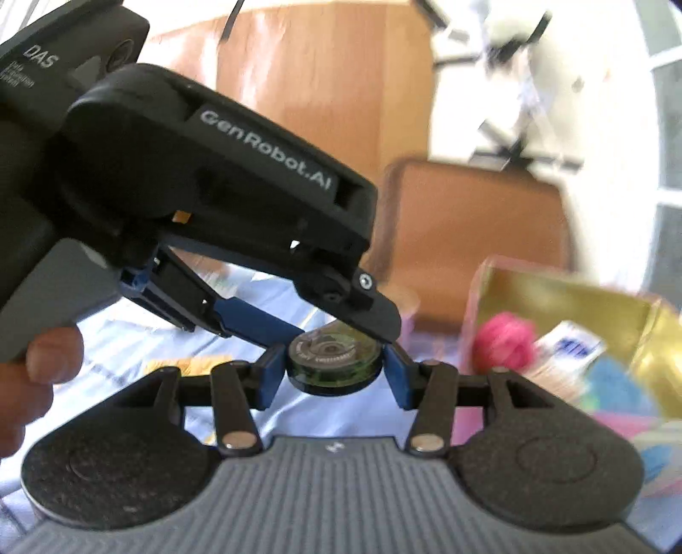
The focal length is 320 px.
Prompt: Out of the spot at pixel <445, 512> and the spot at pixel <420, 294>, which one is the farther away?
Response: The spot at pixel <420, 294>

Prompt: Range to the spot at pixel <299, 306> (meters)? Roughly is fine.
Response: 0.41 metres

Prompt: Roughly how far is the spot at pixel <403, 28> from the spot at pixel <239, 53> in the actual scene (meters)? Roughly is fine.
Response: 0.31 metres

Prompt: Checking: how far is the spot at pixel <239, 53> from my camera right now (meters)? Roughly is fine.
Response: 0.49 metres

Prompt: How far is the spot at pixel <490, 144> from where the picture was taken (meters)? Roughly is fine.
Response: 0.46 metres

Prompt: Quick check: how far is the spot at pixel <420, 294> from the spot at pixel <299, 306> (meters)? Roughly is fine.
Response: 0.20 metres

